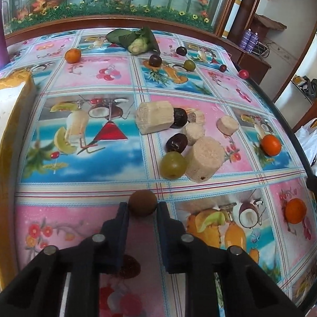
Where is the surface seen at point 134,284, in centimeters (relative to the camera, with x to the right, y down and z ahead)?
(-1.6, 9.2, 9.2)

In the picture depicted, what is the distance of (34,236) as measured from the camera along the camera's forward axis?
0.089 m

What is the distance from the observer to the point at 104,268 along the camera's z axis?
59 millimetres

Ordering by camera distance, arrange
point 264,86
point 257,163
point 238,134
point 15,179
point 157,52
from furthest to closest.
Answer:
point 264,86, point 157,52, point 238,134, point 257,163, point 15,179

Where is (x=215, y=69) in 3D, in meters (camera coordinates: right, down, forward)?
(0.155, -0.232, 0.360)

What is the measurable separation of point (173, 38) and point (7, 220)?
1.738 feet

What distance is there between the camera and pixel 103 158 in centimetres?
14.4

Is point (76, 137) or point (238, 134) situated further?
point (238, 134)

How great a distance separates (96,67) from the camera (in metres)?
0.235

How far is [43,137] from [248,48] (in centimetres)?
153.0

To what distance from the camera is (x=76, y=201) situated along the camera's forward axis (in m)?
0.116

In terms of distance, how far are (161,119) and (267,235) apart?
176mm

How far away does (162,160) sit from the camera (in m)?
0.142

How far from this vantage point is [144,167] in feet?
0.492

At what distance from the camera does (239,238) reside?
5.17 inches

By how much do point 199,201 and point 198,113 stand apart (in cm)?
10.4

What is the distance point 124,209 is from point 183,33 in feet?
4.290

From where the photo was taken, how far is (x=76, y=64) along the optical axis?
23.4 cm

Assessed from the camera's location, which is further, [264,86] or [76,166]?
[264,86]

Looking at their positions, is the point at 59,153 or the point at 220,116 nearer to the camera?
the point at 59,153

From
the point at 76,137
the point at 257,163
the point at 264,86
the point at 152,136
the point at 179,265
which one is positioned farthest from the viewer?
the point at 264,86

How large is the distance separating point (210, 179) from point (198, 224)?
51 millimetres

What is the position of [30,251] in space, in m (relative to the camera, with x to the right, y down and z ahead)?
(-0.099, 0.073, 0.081)
